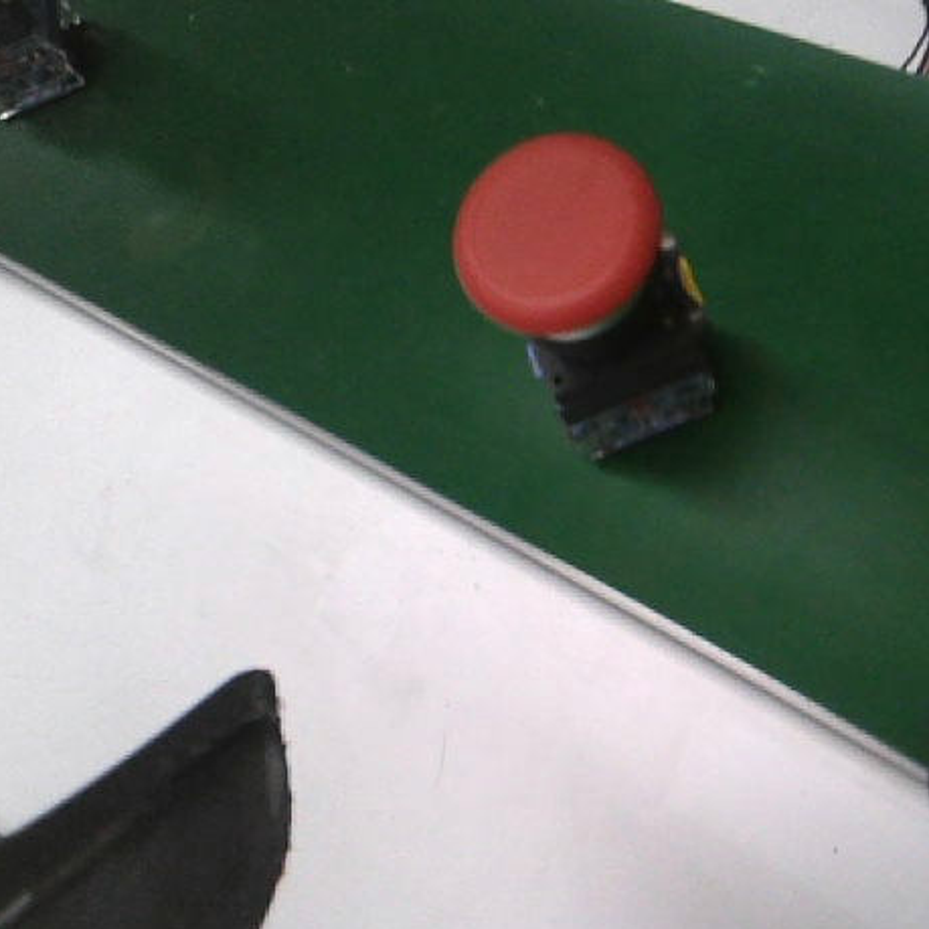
> Width across the red button, please.
3.6cm
